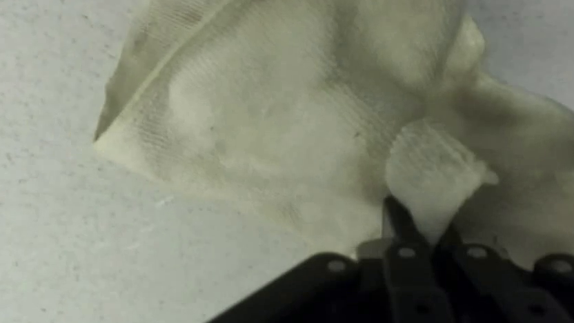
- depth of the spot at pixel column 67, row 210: 0.304m.
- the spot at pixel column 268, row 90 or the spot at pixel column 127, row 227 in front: The spot at pixel column 268, row 90.
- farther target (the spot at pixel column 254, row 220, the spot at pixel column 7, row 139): The spot at pixel column 254, row 220.
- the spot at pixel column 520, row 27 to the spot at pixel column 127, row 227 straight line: 0.268m.
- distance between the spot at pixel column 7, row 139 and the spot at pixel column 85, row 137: 0.038m.
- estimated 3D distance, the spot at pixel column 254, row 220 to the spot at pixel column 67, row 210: 0.111m.
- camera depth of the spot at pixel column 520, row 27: 0.298m.
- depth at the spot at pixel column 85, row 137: 0.282m.
